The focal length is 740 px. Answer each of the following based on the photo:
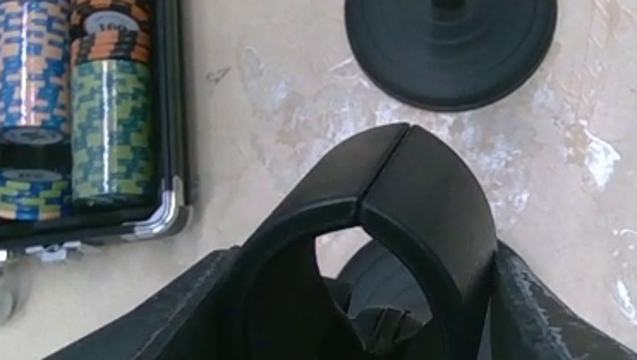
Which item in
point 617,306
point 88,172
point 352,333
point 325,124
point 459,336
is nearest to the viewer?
point 459,336

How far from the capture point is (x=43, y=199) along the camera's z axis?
372 millimetres

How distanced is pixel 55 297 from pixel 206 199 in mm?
94

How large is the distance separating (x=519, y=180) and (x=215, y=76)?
0.171 metres

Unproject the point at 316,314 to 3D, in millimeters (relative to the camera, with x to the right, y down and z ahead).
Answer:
(0, 26, 143)

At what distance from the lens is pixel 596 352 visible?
92mm

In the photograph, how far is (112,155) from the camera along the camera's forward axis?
1.184 ft

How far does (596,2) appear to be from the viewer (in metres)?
0.365

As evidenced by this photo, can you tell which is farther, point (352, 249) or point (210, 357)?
point (352, 249)

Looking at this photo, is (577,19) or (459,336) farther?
(577,19)

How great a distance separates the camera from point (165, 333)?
104mm

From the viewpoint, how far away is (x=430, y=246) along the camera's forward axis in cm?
11.1

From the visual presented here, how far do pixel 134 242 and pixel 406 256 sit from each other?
307 millimetres

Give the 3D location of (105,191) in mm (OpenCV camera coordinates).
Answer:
(-97, 5, 356)

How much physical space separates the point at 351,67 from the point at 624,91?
0.141 metres

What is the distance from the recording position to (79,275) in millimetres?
402

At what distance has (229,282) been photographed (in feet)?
0.415

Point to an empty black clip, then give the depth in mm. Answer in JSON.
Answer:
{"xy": [370, 282], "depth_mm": 360}
